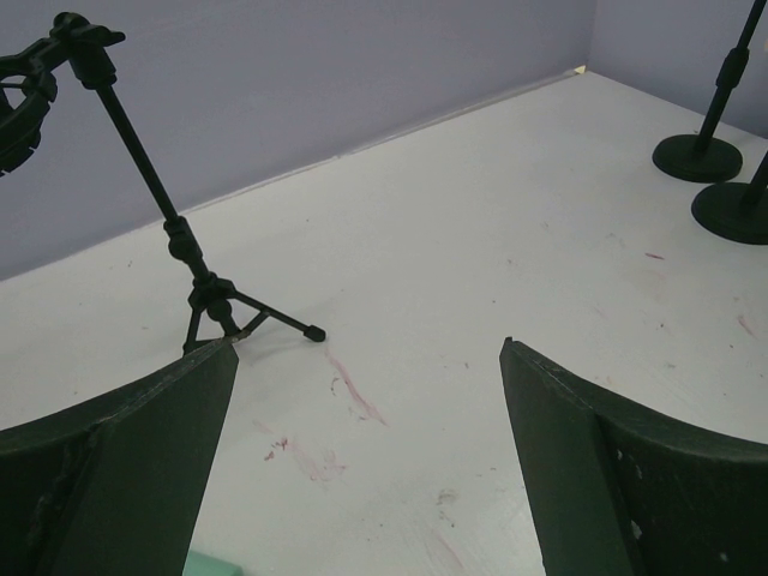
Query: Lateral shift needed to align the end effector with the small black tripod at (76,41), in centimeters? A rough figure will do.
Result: 17 left
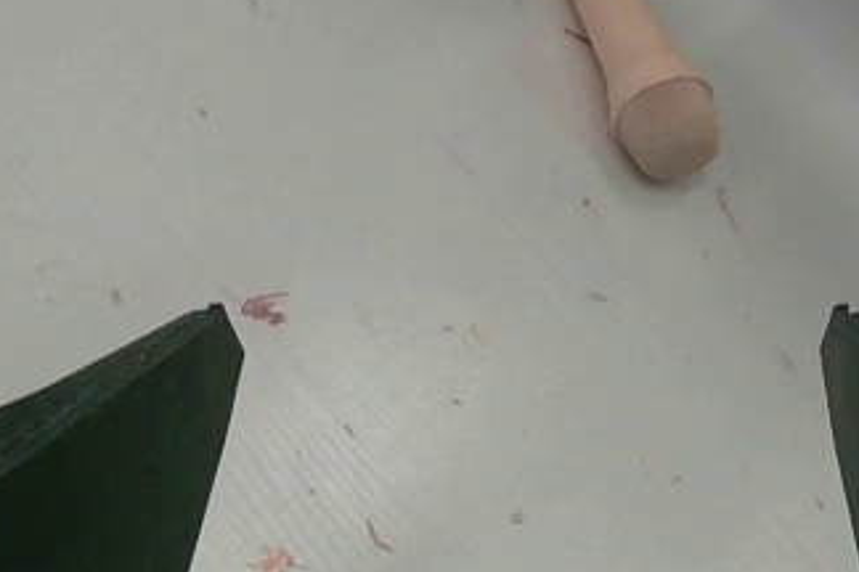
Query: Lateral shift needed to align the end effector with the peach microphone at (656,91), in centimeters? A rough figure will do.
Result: 4 right
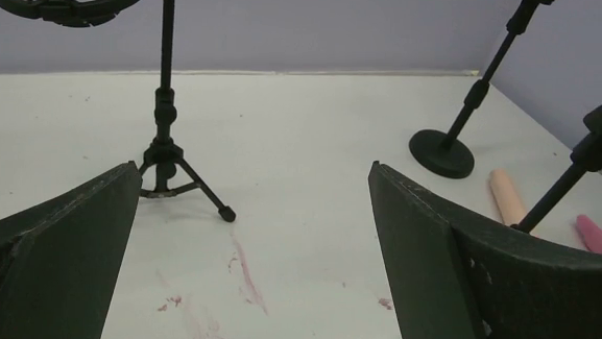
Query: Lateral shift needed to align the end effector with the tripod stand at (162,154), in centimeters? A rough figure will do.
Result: 11 left
